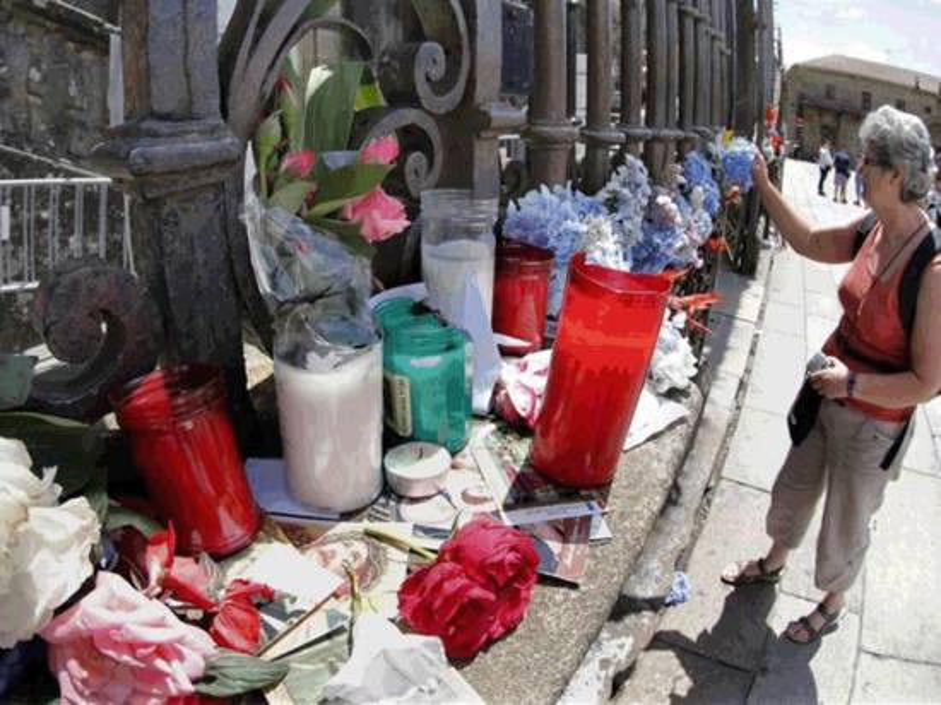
the green candle jar seen at column 426, row 384 or the surface at column 799, row 471 farther away: The surface at column 799, row 471
the clear glass candle jar seen at column 332, row 430 depth from viewpoint: 745mm
the red candle jar seen at column 597, row 372 depth: 830mm
distance camera to the surface at column 288, row 238: 762mm
Euclidean distance the red candle jar seen at column 597, row 372 to the green candle jar seen at column 426, row 384: 158mm
the surface at column 199, row 469 range from camera: 697mm
camera range to the surface at column 165, row 498: 700mm
